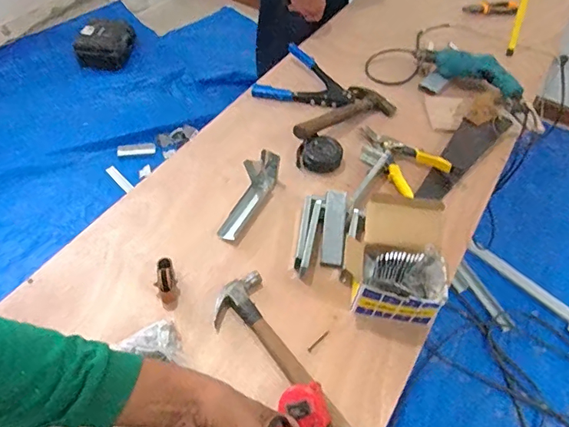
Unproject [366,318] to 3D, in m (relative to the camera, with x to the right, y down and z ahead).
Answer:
(0.134, 0.171, 0.752)

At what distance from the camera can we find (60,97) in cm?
201.0

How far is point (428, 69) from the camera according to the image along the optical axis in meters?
1.166

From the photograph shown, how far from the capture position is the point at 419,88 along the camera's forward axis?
114.0 centimetres

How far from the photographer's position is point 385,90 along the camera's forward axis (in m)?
1.124

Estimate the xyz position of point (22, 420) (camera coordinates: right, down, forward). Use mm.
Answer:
(-223, 176, 393)

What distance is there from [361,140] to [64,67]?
1655mm

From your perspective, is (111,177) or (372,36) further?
(111,177)

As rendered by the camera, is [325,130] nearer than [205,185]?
No

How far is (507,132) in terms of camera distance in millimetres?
1021

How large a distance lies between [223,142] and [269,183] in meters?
0.139

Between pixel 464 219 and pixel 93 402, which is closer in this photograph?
pixel 93 402

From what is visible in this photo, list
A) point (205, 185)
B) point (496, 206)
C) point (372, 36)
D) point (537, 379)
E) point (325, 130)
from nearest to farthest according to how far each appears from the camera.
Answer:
point (205, 185), point (325, 130), point (372, 36), point (537, 379), point (496, 206)

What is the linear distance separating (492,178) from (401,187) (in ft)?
0.662

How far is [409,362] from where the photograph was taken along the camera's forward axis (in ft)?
2.354

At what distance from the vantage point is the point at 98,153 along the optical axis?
186.4 centimetres

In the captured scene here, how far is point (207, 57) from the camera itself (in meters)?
2.153

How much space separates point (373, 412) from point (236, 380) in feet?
0.678

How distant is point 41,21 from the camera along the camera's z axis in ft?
7.784

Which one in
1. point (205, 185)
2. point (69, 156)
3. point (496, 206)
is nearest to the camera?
point (205, 185)

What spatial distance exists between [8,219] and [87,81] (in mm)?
738

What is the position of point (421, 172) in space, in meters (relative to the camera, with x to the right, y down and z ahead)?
(0.285, -0.086, 0.963)

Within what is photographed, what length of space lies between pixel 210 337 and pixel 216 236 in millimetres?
192
